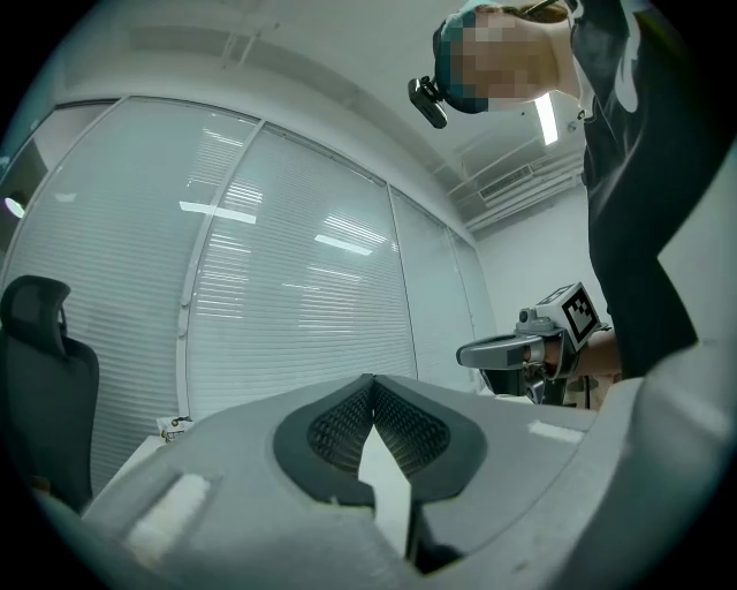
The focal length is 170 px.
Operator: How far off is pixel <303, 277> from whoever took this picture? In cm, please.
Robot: Estimated at 74.8 cm.
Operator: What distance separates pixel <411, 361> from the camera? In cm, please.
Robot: I'd say 101.7 cm.
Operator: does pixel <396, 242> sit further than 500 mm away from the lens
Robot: yes
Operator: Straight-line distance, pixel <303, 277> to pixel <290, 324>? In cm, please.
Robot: Approximately 21.9 cm.
